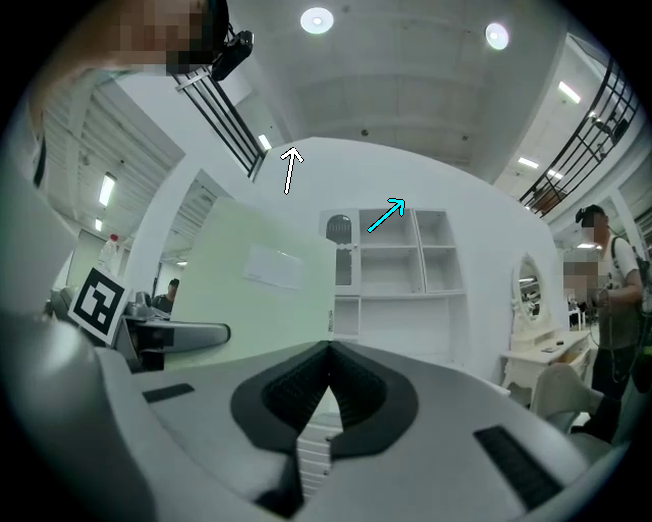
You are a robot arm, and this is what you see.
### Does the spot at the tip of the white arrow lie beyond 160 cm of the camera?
yes

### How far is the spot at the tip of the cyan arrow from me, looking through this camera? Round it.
138 cm

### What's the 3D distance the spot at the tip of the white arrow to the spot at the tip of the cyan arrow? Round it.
195 cm

